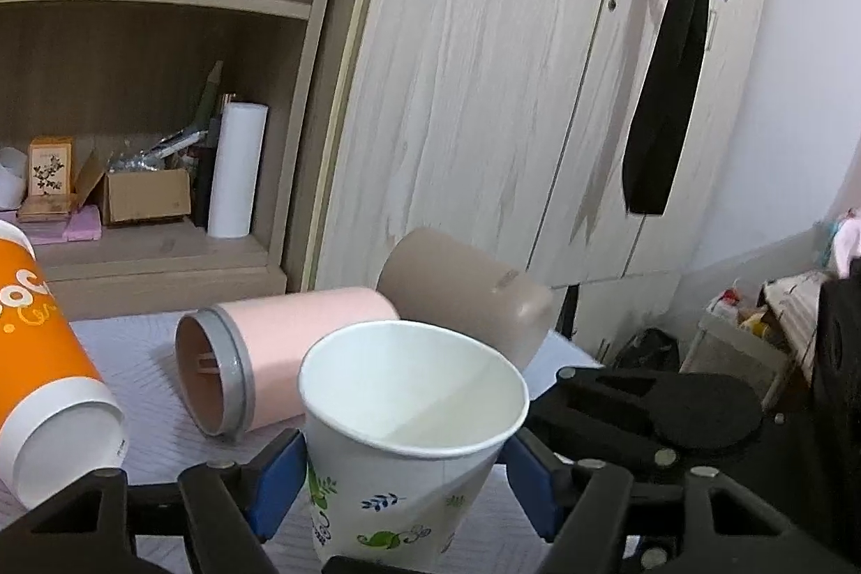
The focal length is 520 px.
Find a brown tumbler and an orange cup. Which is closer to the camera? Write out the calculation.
Brown tumbler: pixel (466, 299), depth ≈ 32.3 cm
Orange cup: pixel (1, 362), depth ≈ 15.5 cm
Compare the depths: 15.5 < 32.3
Closer to the camera: orange cup
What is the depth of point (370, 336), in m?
0.16
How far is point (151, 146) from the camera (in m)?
0.74
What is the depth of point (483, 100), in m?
0.63
